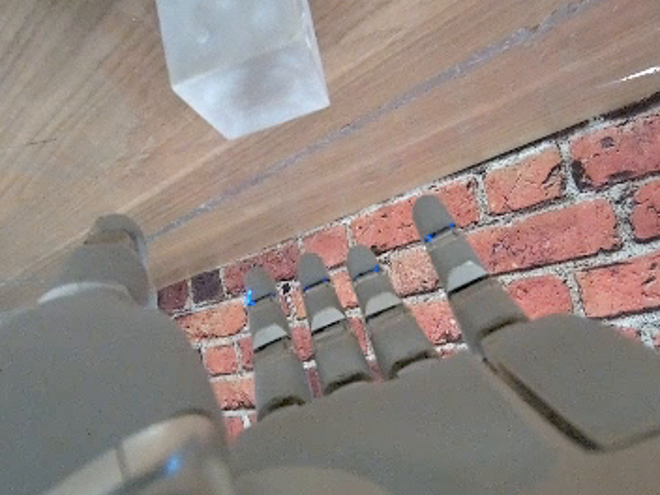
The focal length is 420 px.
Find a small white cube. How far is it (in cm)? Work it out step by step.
Pixel: (233, 14)
Opposite edges: (163, 48), (309, 15)
Span in pixels = √((309 − 163)² + (48 − 15)²) = 150 px
Actual span ≈ 5.6 cm
Distance = focal length × actual span ÷ span in pixels = 420 × 5.6 ÷ 150 = 15.7 cm
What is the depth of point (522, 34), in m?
0.276
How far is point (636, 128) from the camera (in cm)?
45.7
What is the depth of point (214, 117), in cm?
18.2
